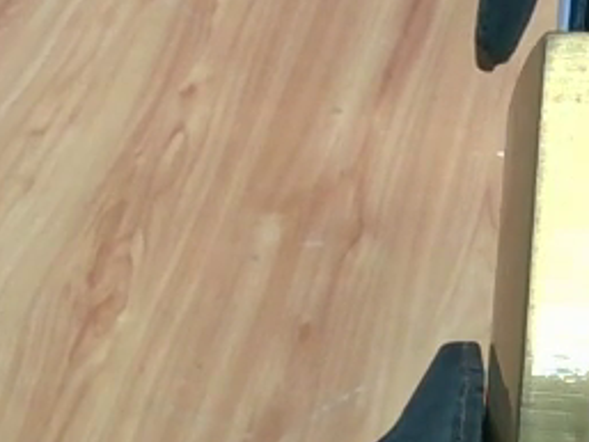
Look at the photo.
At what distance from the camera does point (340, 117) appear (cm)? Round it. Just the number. 56
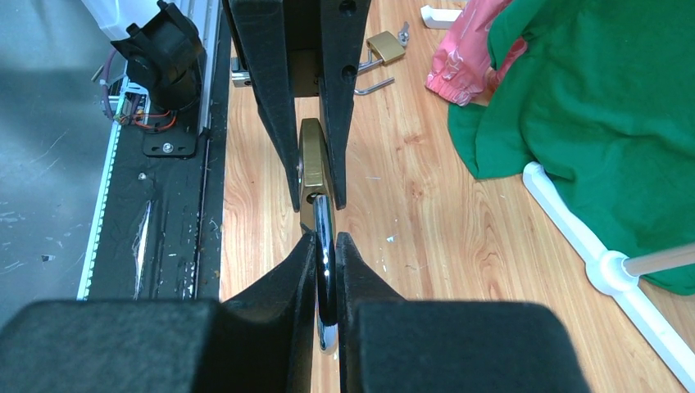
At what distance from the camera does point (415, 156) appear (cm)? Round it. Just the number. 54
